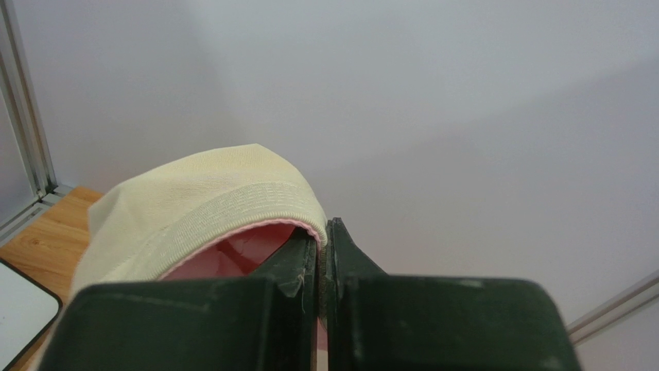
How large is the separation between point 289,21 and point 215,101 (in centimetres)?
18.0

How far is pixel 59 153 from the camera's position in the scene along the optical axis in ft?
2.173

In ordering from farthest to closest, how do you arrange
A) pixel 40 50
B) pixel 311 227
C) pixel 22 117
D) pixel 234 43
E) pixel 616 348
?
pixel 616 348
pixel 22 117
pixel 40 50
pixel 234 43
pixel 311 227

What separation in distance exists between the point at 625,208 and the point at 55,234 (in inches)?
39.64

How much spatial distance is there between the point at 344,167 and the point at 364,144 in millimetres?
59

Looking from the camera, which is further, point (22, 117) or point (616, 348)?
point (616, 348)

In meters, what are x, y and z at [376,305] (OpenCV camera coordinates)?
(0.005, 0.012, 0.033)

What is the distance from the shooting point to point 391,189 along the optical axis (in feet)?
1.951

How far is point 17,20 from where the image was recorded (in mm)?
508

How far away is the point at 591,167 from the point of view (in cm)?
51.2

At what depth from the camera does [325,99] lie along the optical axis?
51.1cm

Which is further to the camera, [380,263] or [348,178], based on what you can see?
[380,263]

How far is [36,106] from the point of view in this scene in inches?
23.52

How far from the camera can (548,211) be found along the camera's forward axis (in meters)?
0.572

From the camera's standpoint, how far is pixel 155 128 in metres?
0.589

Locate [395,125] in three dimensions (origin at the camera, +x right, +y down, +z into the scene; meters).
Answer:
(0.110, -0.091, 0.520)

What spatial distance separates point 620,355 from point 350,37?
31.56 inches
